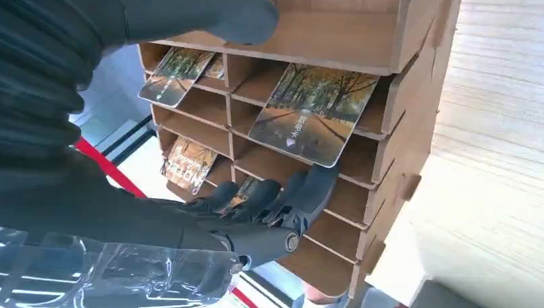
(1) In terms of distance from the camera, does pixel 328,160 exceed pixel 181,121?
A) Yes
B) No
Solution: B
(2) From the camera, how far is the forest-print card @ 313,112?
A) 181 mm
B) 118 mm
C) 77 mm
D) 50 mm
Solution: B
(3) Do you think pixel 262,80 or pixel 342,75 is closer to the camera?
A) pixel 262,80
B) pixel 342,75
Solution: B
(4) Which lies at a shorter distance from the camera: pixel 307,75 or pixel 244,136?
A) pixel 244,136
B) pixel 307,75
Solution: B
